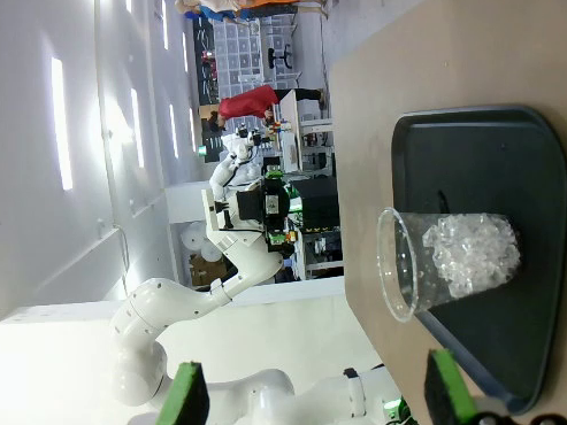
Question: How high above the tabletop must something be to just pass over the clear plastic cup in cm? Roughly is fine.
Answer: Approximately 11 cm

